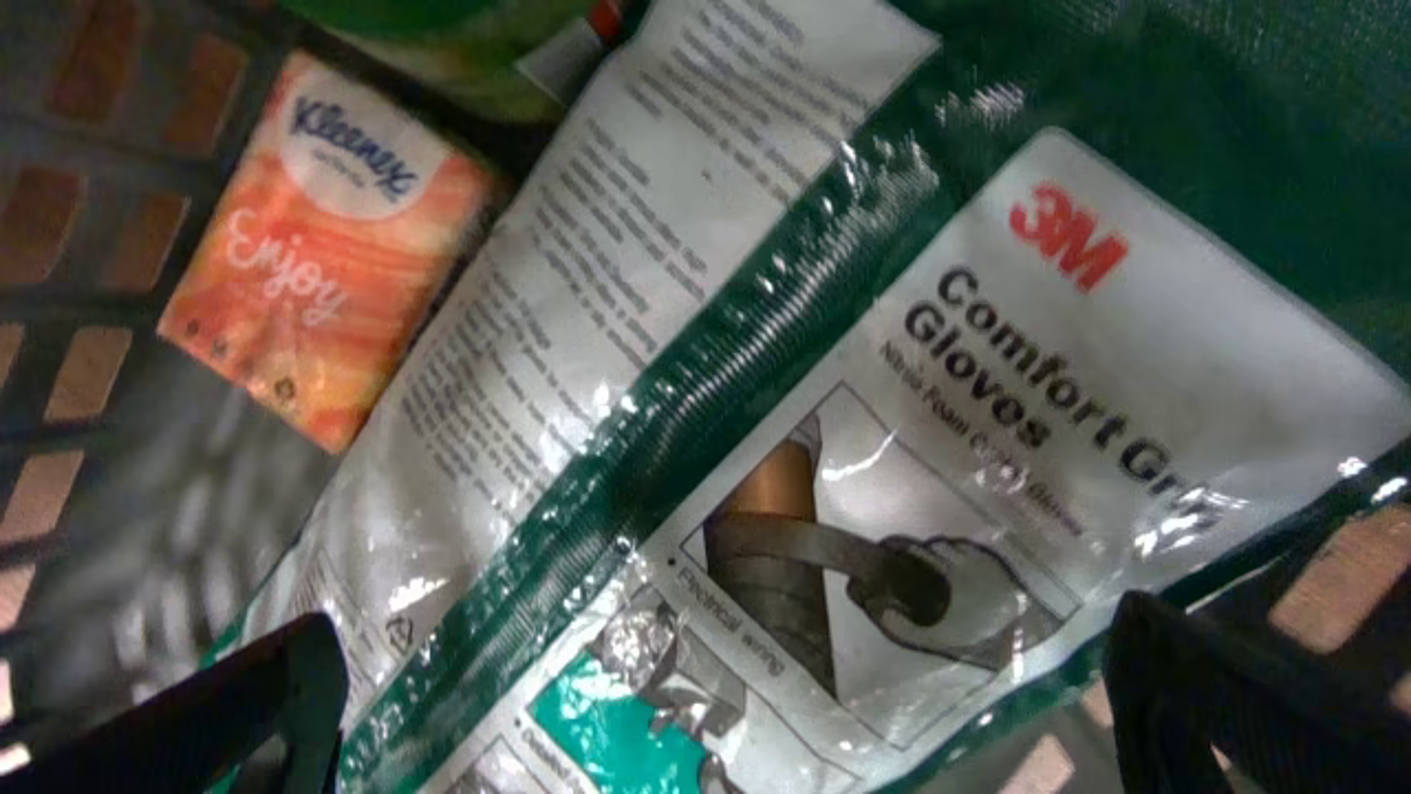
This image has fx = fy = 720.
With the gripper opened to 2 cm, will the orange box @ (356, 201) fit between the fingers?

No

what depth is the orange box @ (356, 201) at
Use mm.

150 mm

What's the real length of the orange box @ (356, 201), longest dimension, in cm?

7.0 cm

